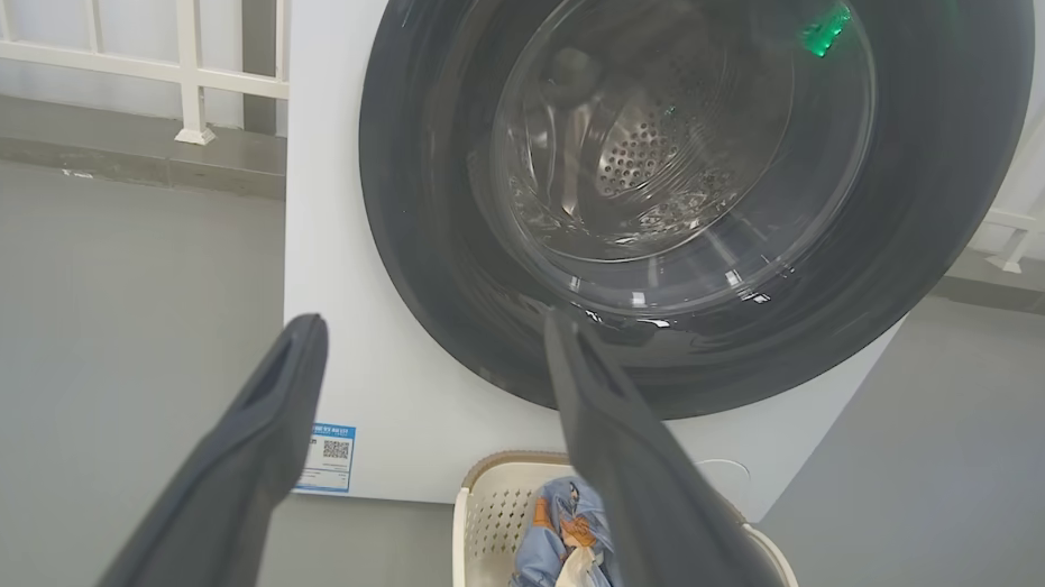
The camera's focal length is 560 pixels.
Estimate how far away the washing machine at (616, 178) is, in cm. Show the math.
Real size ≈ 52.2 cm
Opposite edges: (287, 178), (1000, 178)
Size in the image = 1000 - 287 = 713 px
Depth = focal length × real size / size in the image = 560 × 52.2 / 713 = 41.0 cm
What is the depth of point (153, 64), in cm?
111.3
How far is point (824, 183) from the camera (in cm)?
45.1
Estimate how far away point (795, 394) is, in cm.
55.7
